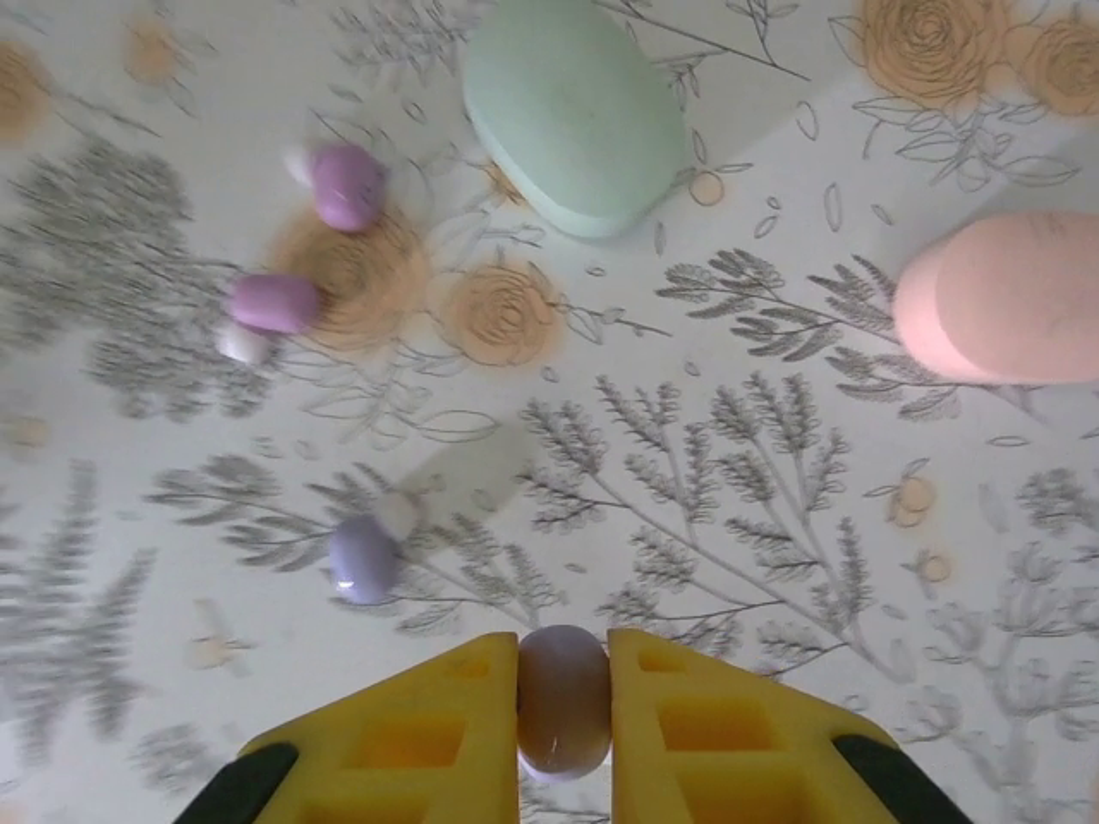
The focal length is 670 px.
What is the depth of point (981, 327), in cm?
15.5
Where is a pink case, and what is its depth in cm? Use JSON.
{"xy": [1013, 294], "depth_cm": 15.5}
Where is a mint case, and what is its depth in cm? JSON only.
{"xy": [576, 112], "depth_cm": 15.2}
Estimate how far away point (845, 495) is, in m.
0.178
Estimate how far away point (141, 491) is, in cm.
17.3
